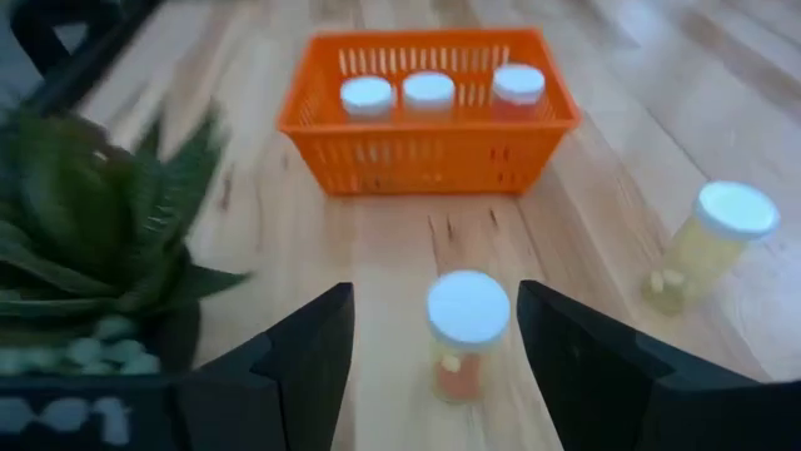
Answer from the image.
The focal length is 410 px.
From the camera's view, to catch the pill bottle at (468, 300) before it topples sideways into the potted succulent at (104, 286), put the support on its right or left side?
left

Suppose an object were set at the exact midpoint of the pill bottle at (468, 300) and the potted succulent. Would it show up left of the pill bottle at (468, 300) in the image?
yes

